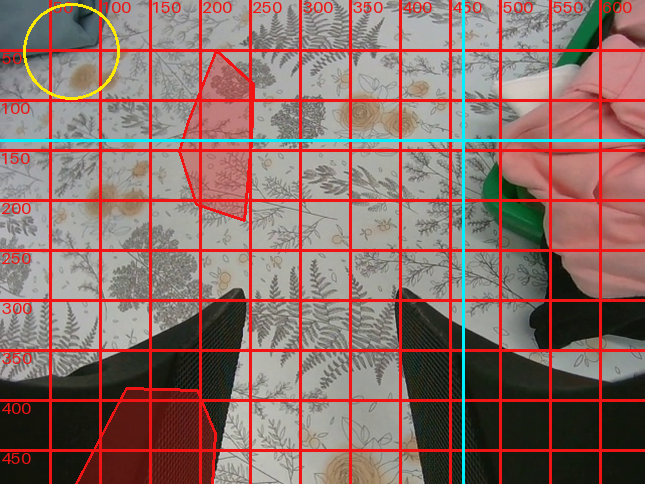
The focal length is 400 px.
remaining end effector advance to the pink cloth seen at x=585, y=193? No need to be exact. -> Something like 0.08 metres.
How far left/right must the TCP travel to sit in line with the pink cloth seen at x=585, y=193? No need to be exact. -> About 0.14 metres to the right.
